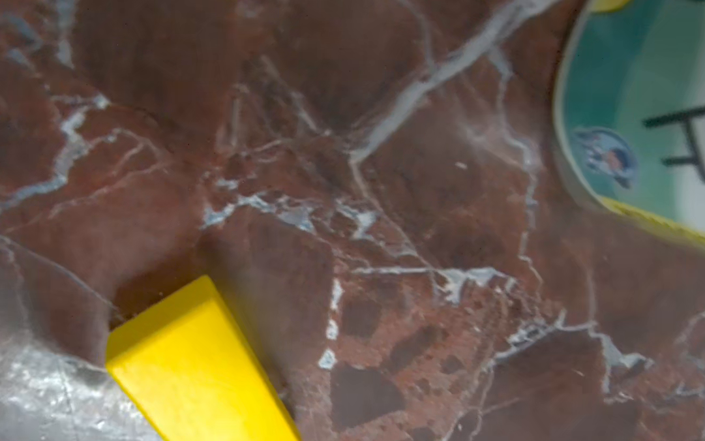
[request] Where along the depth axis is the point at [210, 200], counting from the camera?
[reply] 100 millimeters
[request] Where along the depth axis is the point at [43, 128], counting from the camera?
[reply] 79 millimeters
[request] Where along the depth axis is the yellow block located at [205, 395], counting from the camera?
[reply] 98 millimeters
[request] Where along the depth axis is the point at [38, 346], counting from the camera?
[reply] 90 millimeters
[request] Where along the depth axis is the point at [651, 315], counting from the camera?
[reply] 189 millimeters
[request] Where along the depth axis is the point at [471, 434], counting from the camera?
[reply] 170 millimeters
